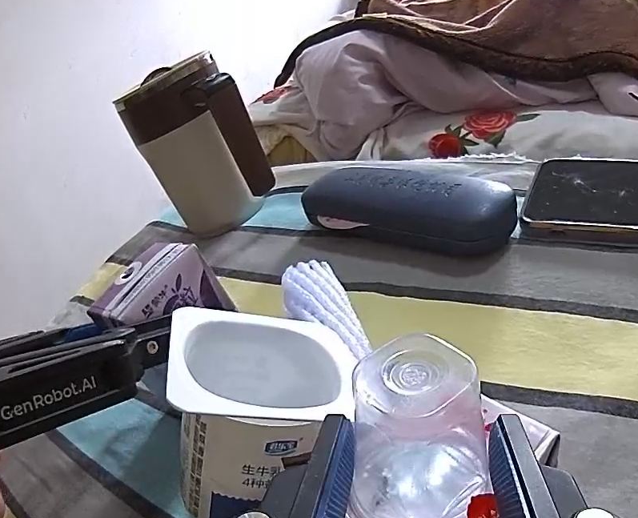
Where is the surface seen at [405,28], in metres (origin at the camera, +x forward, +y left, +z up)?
(0.684, -0.116, 0.352)

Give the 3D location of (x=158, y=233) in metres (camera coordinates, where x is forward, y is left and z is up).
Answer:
(0.440, 0.149, 0.026)

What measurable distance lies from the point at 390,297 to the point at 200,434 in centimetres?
14.0

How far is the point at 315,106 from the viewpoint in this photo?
73.4 cm

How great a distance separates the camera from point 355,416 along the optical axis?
0.132m

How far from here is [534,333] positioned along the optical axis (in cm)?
19.3

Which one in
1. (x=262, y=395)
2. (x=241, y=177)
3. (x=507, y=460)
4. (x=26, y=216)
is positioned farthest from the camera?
(x=26, y=216)

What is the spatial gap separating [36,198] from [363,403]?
1.331 meters

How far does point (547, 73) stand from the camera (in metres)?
0.651

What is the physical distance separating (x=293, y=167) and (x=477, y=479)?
1.145ft

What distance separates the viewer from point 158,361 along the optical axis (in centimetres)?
17.6

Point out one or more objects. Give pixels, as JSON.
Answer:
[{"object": "upturned clear plastic cup", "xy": [416, 443]}]

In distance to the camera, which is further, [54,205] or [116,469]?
[54,205]

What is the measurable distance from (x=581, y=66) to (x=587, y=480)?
26.94 inches

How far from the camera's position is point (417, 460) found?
0.116 meters

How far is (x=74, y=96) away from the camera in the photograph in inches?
48.67

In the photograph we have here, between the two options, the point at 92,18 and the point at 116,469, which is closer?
the point at 116,469

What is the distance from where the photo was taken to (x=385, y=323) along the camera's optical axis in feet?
0.768
